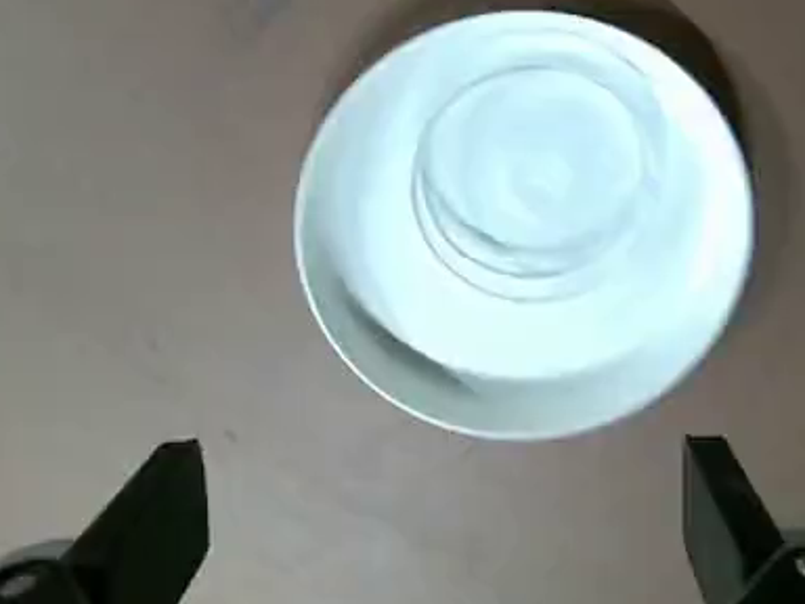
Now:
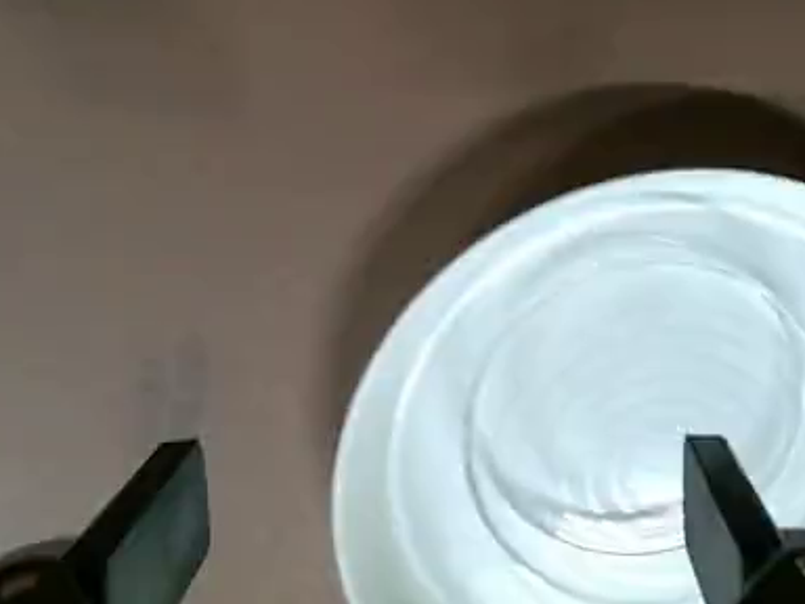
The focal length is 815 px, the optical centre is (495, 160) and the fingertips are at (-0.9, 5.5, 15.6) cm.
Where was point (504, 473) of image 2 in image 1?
[433, 174]
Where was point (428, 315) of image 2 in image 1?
[440, 40]
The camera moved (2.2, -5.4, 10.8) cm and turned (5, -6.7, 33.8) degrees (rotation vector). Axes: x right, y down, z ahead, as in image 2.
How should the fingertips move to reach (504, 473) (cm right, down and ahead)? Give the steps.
Same point in image 1: (433, 174)
Lens distortion: small
Without the rotation = (433, 174) rotated by (-5, 6.7, -33.8) degrees = (562, 246)
Parallax in y = 246 − 473 = -227 px
Pixels from centre = 246 − 160 = 86 px
Depth = (focal length × move down − pixels from centre × move ahead) ÷ parallax = (815 × (-5.4) − 86 × 10.8) ÷ (-227) = (-4401 − 928.8) ÷ (-227) = -5329.8 ÷ (-227) = 23.5 cm
Right of the camera = (x − centre x) × depth ÷ focal length = (504 − 495) × 23.5 ÷ 815 = 0.3 cm
Down from the camera = (y − centre y) × depth ÷ focal length = (473 − 160) × 23.5 ÷ 815 = 9.0 cm
From the fingertips = (right, down, depth) − fingertips = (0.3, 9.0, 23.5) − (-0.9, 5.5, 15.6) = (1.2, 3.5, 7.9) cm
Between the fingers? no
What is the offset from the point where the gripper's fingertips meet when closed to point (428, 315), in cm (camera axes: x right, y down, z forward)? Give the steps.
Same point in image 1: (440, 40)
Lens distortion: small
Without the rotation = (440, 40) rotated by (-5, 6.7, -33.8) degrees = (494, 131)
Parallax in y = 131 − 315 = -184 px
Pixels from centre = 131 − 160 = -29 px
Depth = (focal length × move down − pixels from centre × move ahead) ÷ parallax = (815 × (-5.4) − (-29) × 10.8) ÷ (-184) = (-4401 − (-313.2)) ÷ (-184) = -4087.8 ÷ (-184) = 22.2 cm
Right of the camera = (x − centre x) × depth ÷ focal length = (428 − 495) × 22.2 ÷ 815 = -1.8 cm
Down from the camera = (y − centre y) × depth ÷ focal length = (315 − 160) × 22.2 ÷ 815 = 4.2 cm
From the fingertips = (right, down, depth) − fingertips = (-1.8, 4.2, 22.2) − (-0.9, 5.5, 15.6) = (-0.9, -1.3, 6.6) cm
Between the fingers? no
